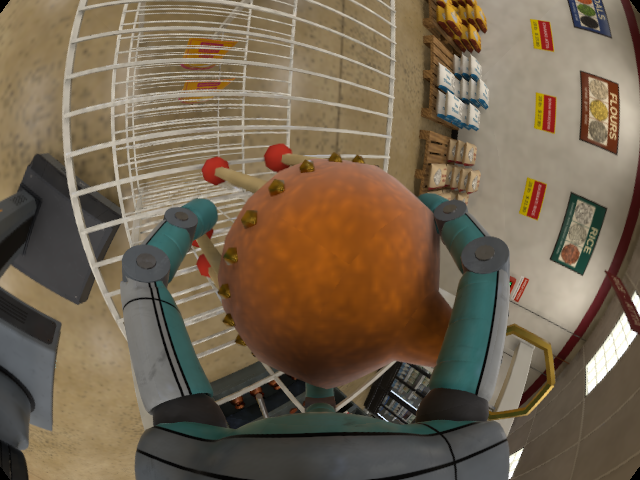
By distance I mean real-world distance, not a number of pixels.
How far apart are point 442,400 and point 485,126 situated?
356.0 centimetres

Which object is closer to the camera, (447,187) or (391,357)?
(391,357)

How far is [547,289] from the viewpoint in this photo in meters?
2.11

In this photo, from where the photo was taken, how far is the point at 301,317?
7.3 centimetres

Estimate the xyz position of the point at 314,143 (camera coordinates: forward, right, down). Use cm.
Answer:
(146.2, -3.6, -63.3)

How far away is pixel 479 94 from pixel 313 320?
312.5cm

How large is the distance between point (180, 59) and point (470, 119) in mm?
3036

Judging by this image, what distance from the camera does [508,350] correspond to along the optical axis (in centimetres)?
265.1

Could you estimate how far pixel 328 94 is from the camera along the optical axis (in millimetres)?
1375

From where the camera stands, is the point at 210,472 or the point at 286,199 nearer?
the point at 210,472

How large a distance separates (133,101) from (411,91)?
98.42 inches

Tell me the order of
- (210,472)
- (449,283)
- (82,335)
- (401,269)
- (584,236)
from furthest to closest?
(449,283) > (584,236) > (82,335) > (401,269) > (210,472)

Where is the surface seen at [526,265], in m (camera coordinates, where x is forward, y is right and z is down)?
(2.348, 2.822, 0.349)

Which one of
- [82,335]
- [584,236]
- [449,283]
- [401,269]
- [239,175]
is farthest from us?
[449,283]

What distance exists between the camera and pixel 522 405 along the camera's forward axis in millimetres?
2351

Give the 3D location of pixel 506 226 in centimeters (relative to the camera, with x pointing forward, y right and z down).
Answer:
(250.9, 253.2, -18.3)

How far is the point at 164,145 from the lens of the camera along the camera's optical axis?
2.941 feet

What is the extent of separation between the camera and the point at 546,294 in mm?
2125

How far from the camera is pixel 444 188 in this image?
2.84 metres

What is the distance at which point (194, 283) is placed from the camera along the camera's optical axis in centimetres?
125.5

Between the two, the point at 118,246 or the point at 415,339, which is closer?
the point at 415,339

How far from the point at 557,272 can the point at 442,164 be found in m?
2.20

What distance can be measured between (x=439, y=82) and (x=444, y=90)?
139 millimetres
